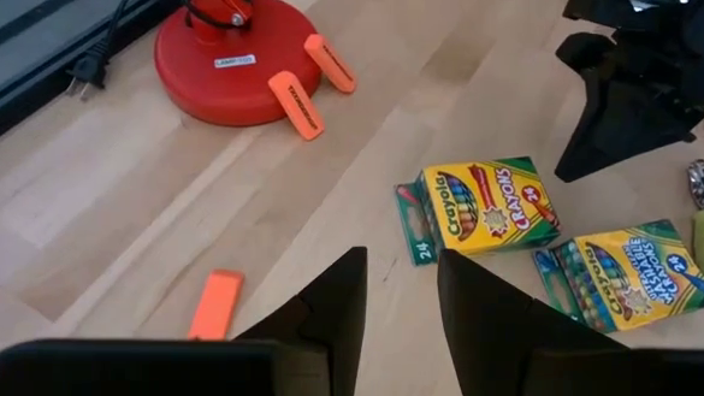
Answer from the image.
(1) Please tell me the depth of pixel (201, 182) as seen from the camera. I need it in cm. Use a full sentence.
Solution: Relative to the camera, pixel (201, 182) sits at a depth of 31 centimetres.
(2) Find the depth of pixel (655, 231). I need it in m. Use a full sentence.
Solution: The distance between the lens and pixel (655, 231) is 0.31 metres.
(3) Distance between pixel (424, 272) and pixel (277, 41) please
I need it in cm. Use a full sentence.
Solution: From pixel (424, 272) to pixel (277, 41) it is 24 centimetres.
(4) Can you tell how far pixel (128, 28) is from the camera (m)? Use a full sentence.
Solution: In this image, the depth of pixel (128, 28) is roughly 0.36 metres.
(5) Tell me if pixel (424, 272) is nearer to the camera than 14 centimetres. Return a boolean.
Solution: false
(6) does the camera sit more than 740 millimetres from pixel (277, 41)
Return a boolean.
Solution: false
